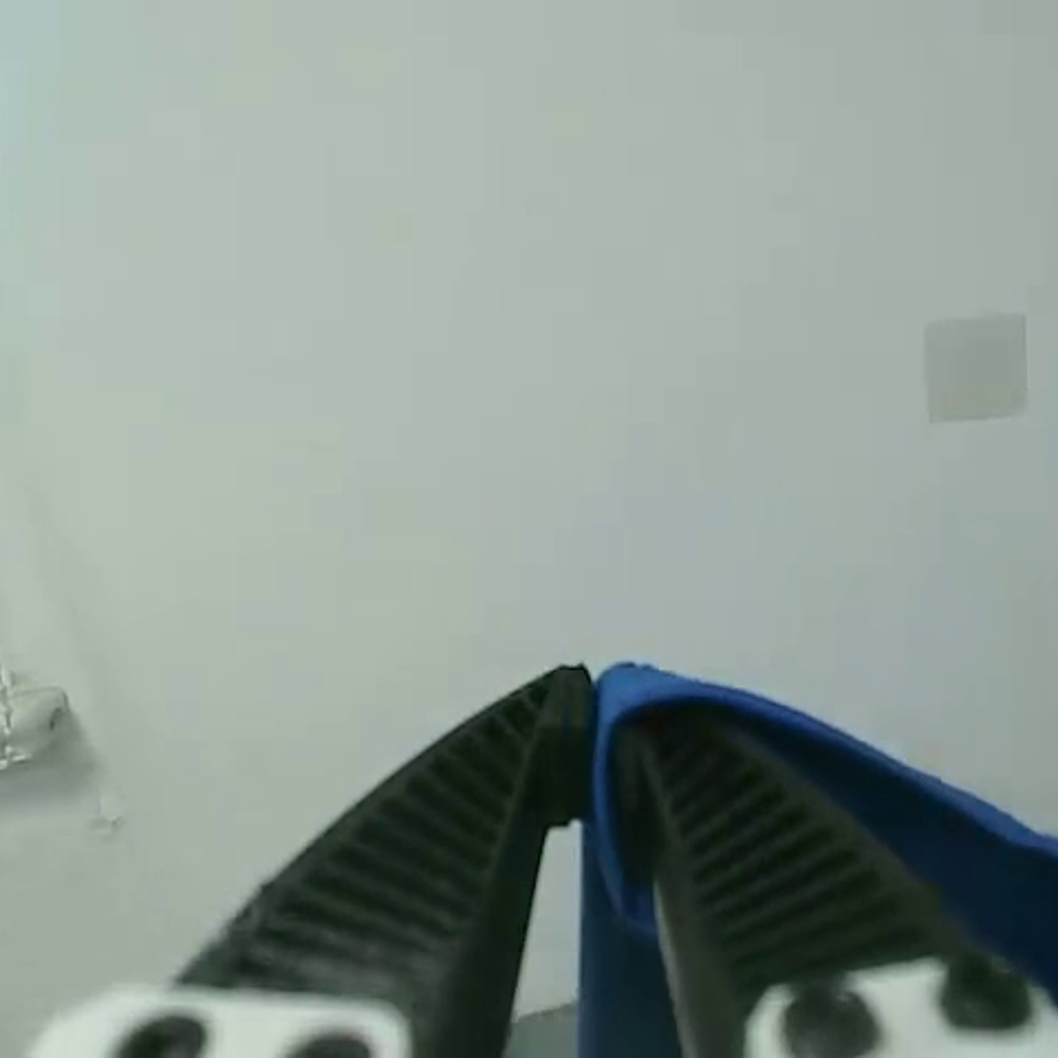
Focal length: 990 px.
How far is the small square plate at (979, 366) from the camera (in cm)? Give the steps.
Real size ≈ 5.8 cm
Edge pixels: (924, 368), (1026, 368)
Size in the image = 1026 - 924 = 102 px
Depth = focal length * real size / size in the image = 990 * 5.8 / 102 = 56.3 cm
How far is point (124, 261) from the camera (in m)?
0.51
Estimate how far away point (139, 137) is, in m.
0.51
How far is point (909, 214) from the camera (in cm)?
54.3
